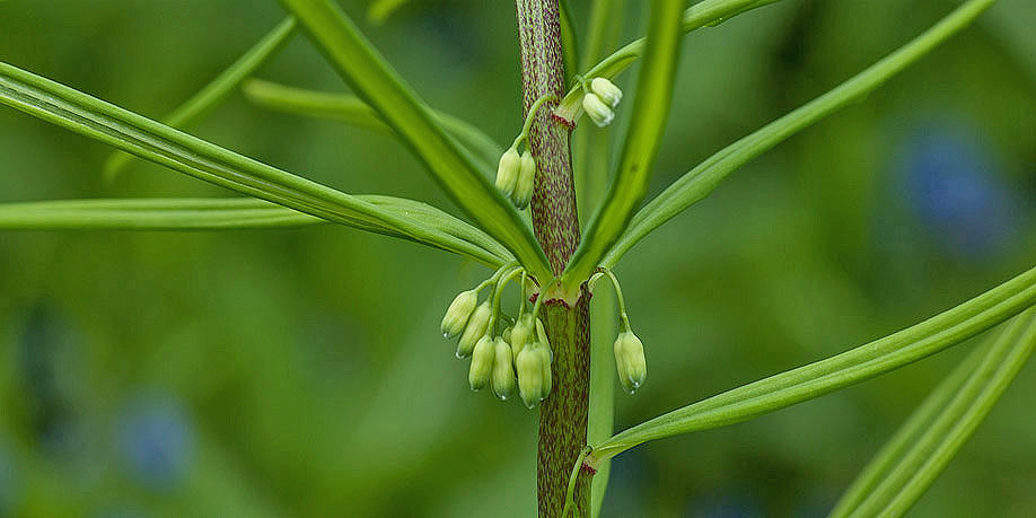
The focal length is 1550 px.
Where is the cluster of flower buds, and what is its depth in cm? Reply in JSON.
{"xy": [503, 347], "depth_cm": 21.4}
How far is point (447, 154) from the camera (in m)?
0.181
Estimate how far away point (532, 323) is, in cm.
20.5
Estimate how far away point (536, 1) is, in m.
0.206
